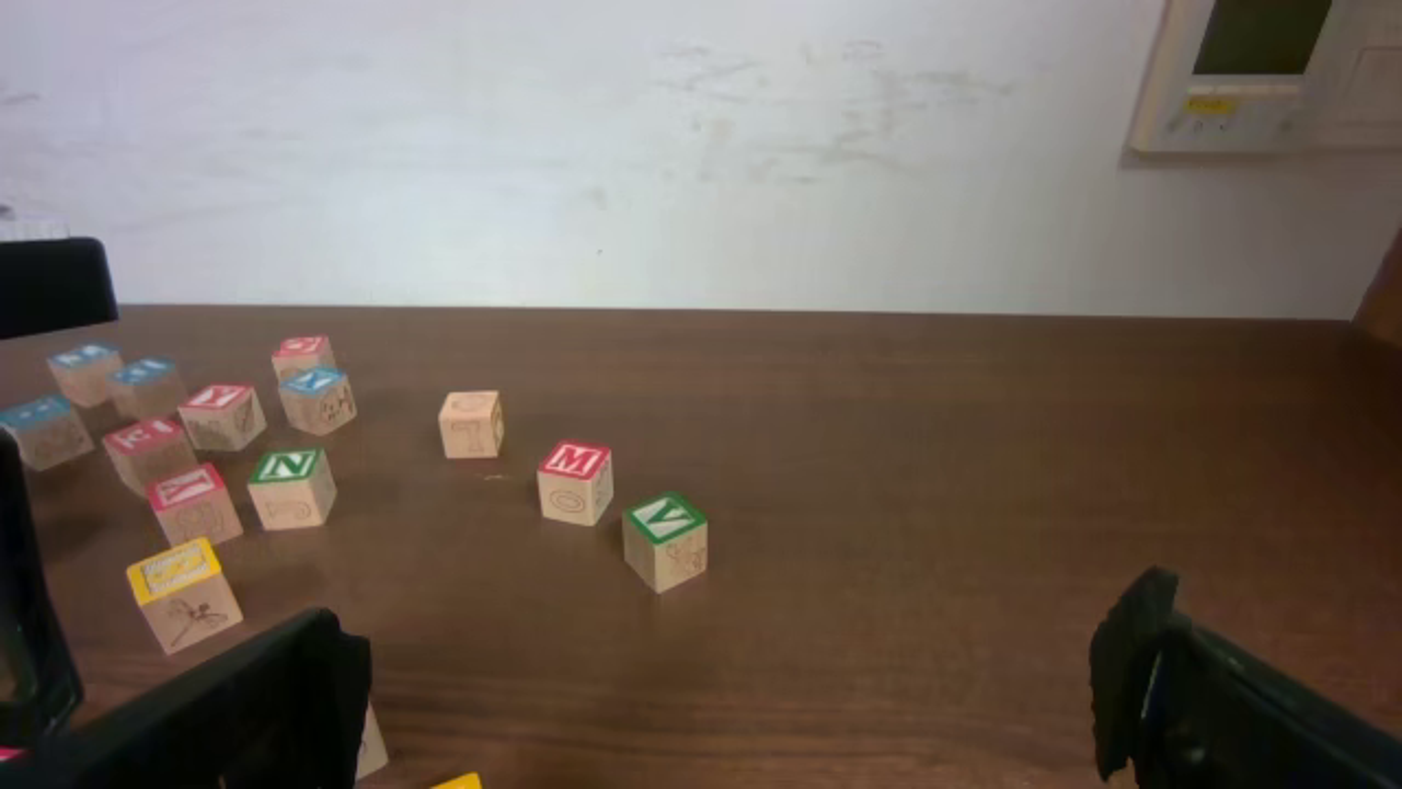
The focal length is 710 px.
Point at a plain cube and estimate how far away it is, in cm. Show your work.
Location: (469, 417)
Edges: (470, 393), (470, 456)
Size in the image = 456 - 393 = 63 px
Physical size ≈ 3.8 cm
Distance from the camera = focal length · physical size / size in the image = 710 · 3.8 / 63 = 42.8 cm
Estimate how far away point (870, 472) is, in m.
0.416
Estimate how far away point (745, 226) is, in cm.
58.6
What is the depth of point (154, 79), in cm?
53.9
